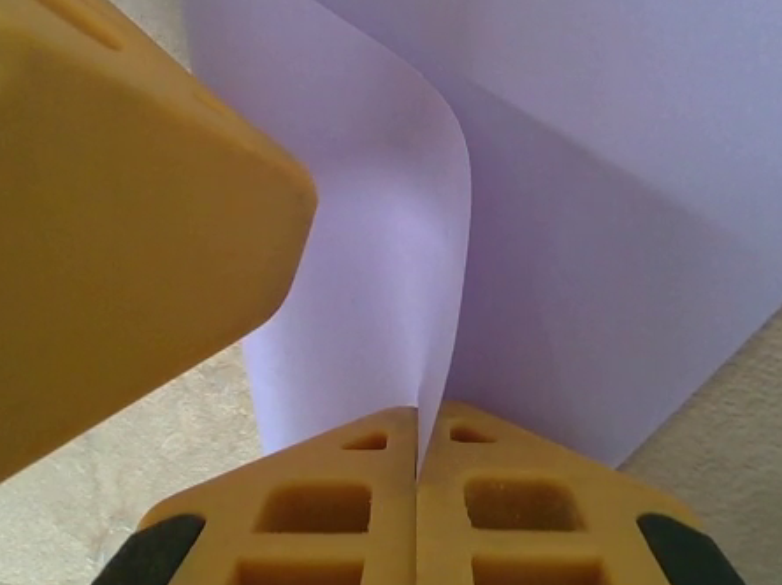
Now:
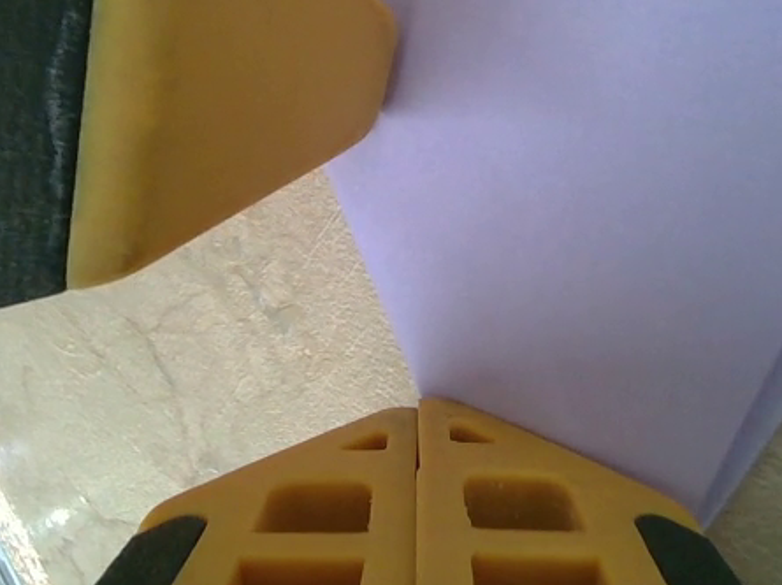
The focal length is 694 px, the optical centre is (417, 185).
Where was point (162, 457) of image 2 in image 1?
[67, 515]
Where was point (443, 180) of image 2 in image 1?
[393, 259]
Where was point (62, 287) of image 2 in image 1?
moved
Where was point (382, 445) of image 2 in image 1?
on the gripper
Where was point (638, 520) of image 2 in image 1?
on the gripper
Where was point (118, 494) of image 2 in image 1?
[8, 555]
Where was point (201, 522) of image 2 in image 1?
on the gripper
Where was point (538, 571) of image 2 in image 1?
on the gripper
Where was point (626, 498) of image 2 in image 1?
on the gripper
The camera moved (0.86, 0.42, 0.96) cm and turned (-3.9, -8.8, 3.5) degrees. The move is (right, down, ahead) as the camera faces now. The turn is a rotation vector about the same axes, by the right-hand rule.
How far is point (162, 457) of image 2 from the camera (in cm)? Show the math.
In image 1: (67, 515)
Lens distortion: small
With the camera's turn undone = (67, 515) rotated by (3.9, 8.8, -3.5) degrees = (217, 457)
Parallax in x = 217 - 162 = 55 px
Pixels from centre = 217 - 417 = -200 px
Depth = (focal length * move right - pixels from centre * move ahead) / parallax = (694 * 0.86 - (-200) * 0.96) / 55 = (596.84 - (-192)) / 55 = 788.84 / 55 = 14.3 cm
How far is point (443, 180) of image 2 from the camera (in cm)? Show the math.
In image 1: (393, 259)
Lens distortion: small
With the camera's turn undone = (393, 259) rotated by (3.9, 8.8, -3.5) degrees = (503, 210)
Parallax in x = 503 - 443 = 60 px
Pixels from centre = 503 - 417 = 86 px
Depth = (focal length * move right - pixels from centre * move ahead) / parallax = (694 * 0.86 - 86 * 0.96) / 60 = (596.84 - 82.56) / 60 = 514.28 / 60 = 8.6 cm
